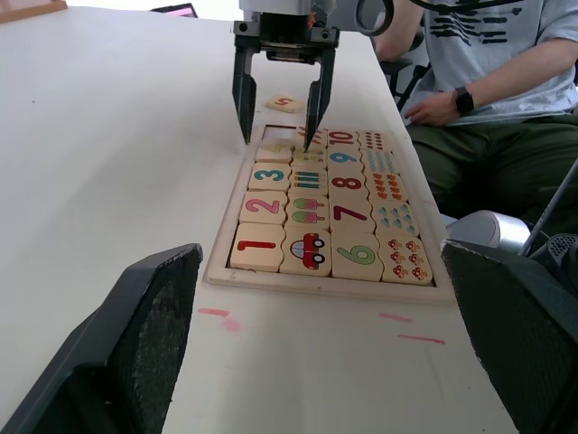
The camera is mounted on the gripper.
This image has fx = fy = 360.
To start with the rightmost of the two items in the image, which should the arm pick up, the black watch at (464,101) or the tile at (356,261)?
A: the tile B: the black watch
B: the black watch
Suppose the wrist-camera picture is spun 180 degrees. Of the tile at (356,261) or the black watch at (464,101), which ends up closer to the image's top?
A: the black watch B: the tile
B: the tile
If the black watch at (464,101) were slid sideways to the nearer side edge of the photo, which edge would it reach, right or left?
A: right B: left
A: right
